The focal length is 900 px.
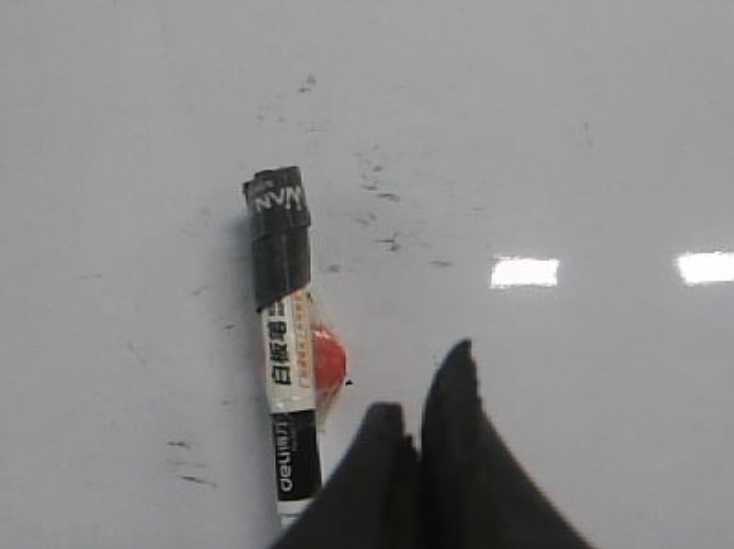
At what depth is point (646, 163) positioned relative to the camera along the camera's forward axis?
1.053ft

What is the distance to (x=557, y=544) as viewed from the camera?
0.08 metres

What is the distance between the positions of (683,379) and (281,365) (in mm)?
141

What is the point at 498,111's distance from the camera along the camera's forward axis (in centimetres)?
32.6

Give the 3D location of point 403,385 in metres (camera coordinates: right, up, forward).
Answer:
(0.013, -0.039, 0.321)

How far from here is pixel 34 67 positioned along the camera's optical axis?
339 millimetres

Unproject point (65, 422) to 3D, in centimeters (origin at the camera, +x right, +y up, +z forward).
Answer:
(-10.5, -5.2, 32.8)

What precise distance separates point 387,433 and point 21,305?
0.25 m

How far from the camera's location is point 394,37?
33.0 centimetres

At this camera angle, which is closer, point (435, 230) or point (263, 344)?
point (263, 344)

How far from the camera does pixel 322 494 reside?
9.4 cm

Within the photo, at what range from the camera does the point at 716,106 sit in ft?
1.05

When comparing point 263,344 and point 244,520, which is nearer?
point 263,344

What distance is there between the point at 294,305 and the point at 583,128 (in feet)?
0.40

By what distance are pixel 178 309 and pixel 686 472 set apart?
0.19 m

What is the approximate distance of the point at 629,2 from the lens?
0.33 m

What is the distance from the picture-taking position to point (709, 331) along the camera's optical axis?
316mm

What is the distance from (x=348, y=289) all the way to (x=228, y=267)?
0.143ft

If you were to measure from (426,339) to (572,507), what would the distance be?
78 millimetres

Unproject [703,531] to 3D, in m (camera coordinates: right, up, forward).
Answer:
(0.117, -0.090, 0.312)
